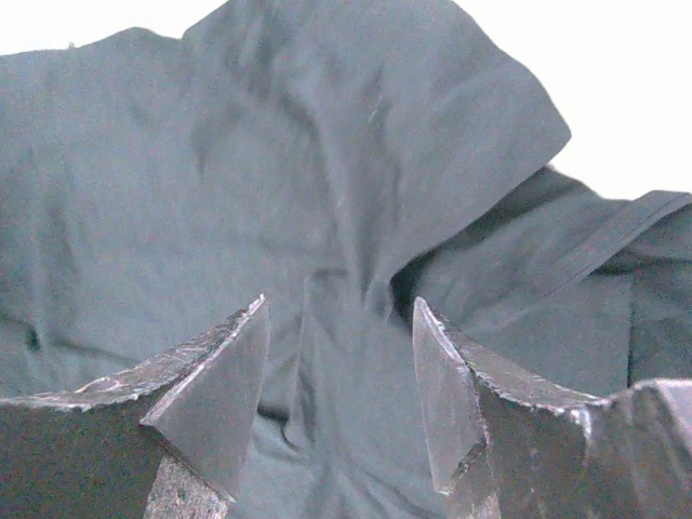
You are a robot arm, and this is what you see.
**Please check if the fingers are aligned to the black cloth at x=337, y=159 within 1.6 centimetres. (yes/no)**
No.

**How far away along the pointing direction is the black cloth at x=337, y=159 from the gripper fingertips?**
0.122 metres ahead.

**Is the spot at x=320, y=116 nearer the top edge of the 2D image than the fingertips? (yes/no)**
Yes.

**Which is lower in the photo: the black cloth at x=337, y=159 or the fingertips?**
In the photo, the fingertips appear lower than the black cloth at x=337, y=159.

